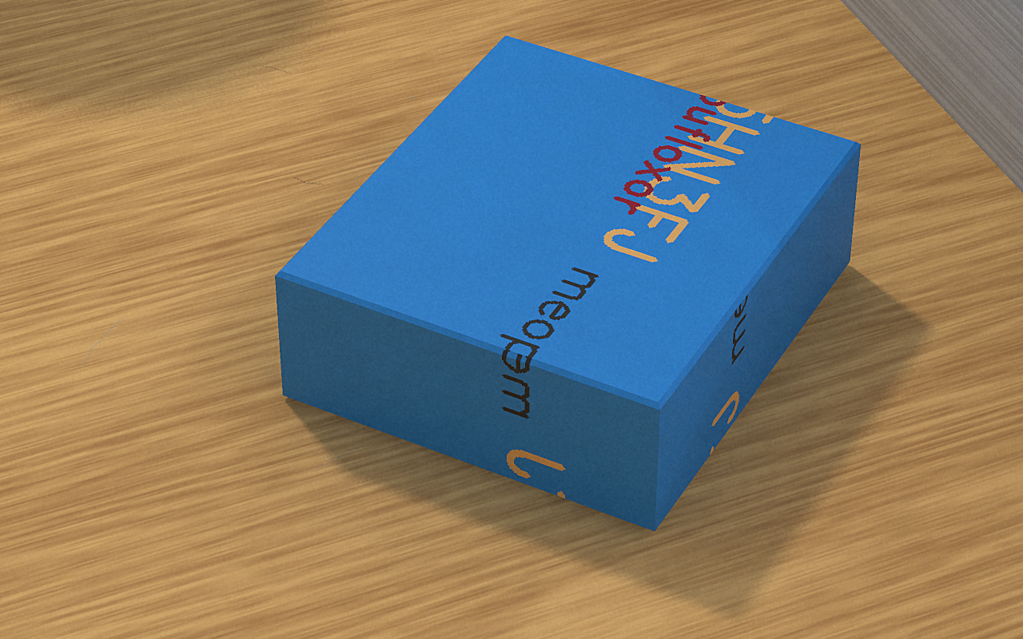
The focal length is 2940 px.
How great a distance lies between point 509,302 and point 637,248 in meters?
0.027

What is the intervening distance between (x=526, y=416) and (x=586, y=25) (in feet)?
0.472

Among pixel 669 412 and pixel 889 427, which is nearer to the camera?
pixel 669 412

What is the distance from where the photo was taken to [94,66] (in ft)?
1.984

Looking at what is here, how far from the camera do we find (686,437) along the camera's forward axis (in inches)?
19.57

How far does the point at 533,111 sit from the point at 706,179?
37 mm

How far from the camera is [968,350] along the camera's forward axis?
21.08 inches

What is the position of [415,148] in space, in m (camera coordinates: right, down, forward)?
(-0.017, -0.031, 0.534)

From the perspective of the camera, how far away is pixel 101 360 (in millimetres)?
533

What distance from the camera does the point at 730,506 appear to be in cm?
50.3

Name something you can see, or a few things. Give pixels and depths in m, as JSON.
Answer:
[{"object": "box", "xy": [570, 277], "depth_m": 0.505}]

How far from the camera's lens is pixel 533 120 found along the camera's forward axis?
0.541 m

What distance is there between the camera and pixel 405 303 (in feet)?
1.640

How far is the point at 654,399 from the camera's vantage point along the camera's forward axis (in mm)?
481

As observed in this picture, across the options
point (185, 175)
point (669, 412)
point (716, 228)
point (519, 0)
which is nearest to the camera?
point (669, 412)

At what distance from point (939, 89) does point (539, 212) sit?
113mm

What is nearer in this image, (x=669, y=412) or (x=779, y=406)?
(x=669, y=412)

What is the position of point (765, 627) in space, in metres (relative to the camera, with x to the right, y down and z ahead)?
(0.042, 0.050, 0.481)
